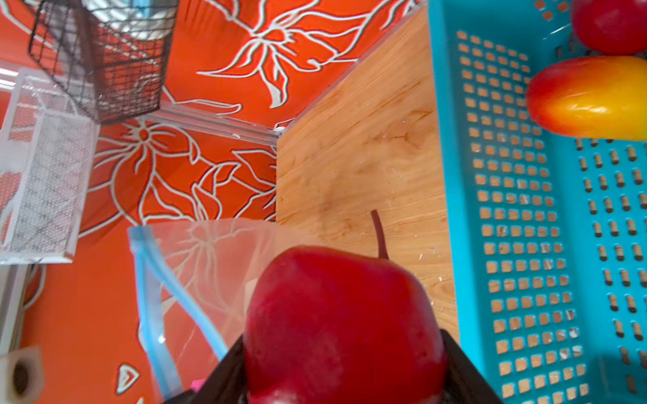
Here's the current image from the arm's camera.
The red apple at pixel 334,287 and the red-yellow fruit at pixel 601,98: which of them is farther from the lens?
the red-yellow fruit
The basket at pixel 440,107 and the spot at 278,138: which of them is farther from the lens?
the spot at 278,138
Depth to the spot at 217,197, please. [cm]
71.0 centimetres
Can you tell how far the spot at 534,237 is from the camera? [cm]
19.7 centimetres
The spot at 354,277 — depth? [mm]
75 millimetres
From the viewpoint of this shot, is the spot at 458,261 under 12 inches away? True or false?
true
